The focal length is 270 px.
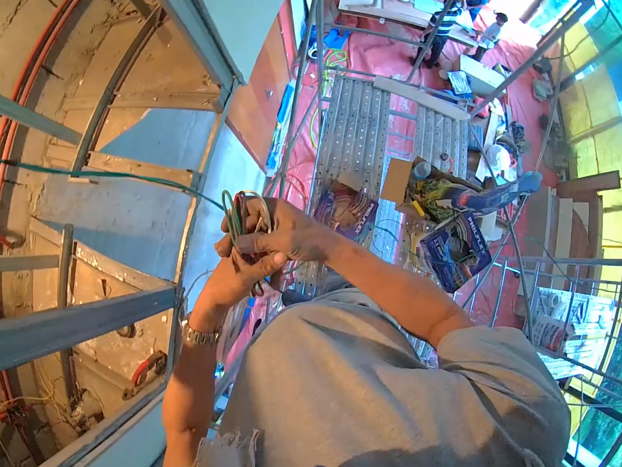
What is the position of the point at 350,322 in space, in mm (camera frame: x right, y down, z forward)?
(59, 134, 384)

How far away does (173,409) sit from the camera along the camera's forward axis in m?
0.298

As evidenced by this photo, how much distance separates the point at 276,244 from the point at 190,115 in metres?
1.652

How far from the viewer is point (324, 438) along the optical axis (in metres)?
0.190

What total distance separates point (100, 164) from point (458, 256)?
140.0 cm

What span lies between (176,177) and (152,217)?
3.481ft

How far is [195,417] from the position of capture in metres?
0.313

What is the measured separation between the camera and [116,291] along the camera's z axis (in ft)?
1.866

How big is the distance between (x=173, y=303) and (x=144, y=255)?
1200 mm

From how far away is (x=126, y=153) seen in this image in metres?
1.251

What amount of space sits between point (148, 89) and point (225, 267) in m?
0.650

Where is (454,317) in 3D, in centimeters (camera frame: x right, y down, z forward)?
(22.9, 13.4, 36.7)

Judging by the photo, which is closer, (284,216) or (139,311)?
(284,216)

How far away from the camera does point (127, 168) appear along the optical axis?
574 mm

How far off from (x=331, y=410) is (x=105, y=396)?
82.5cm

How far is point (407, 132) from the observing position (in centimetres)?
406.7

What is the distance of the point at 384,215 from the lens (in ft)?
9.339

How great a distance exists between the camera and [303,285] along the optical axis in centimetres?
151.5

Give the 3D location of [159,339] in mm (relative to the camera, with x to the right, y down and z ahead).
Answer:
(-382, 271, 560)
